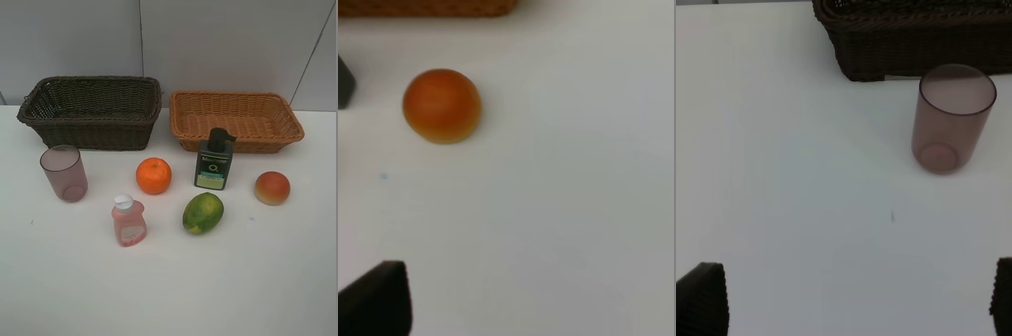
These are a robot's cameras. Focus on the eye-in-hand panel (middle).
(1) What's the red-yellow fruit near <441, 104>'s width?
Solution: 64 mm
